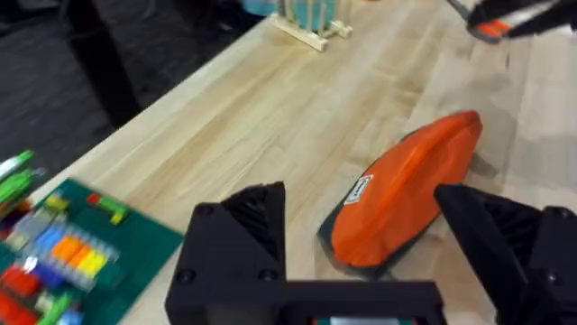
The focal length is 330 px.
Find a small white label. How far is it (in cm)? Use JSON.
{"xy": [353, 198], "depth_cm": 30.2}
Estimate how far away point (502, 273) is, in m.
0.12
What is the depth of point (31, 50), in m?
2.03
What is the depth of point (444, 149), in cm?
30.8
